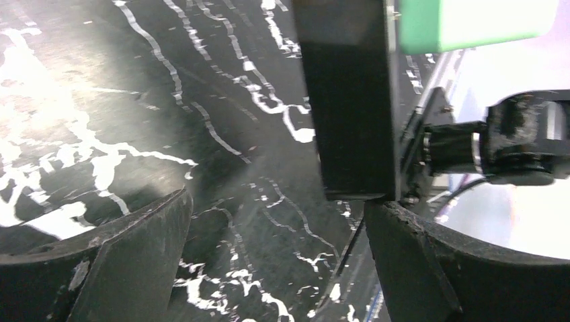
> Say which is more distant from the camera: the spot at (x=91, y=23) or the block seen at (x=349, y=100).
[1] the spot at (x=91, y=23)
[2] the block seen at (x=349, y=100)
1
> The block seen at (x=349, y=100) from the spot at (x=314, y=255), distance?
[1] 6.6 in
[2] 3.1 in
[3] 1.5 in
1
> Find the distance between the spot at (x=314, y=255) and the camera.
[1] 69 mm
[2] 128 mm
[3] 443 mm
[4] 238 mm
4
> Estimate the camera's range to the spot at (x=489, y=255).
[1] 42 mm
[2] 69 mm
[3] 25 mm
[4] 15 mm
2
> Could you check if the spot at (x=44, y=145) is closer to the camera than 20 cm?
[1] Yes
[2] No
1
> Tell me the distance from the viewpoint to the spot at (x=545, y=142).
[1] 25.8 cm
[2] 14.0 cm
1
